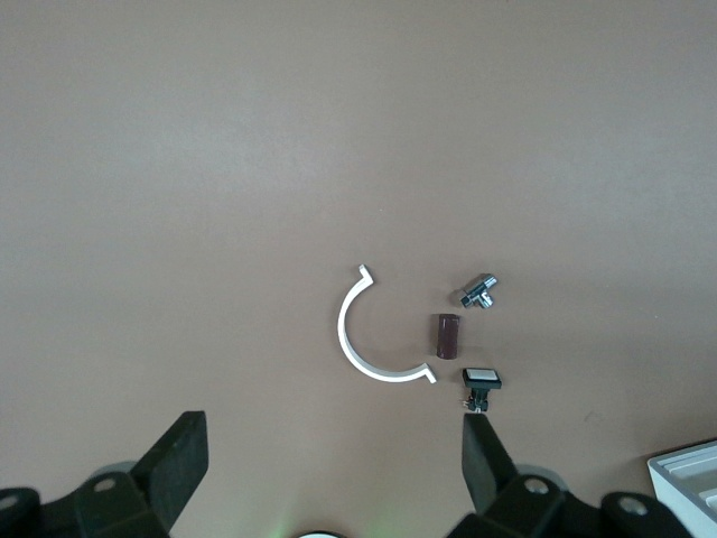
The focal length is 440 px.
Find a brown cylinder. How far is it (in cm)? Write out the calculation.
Pixel: (446, 350)
Edge pixels: (446, 359), (449, 314)
Apparent span = sqrt((449 - 446)**2 + (359 - 314)**2) = 45 px
True span ~ 6.5 cm
Depth = focal length * true span / apparent span = 440 * 6.5 / 45 = 63.6 cm
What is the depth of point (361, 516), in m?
0.693
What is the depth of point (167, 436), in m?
0.131
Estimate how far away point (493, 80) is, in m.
0.584
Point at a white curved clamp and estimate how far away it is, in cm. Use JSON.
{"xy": [421, 370], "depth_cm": 63.2}
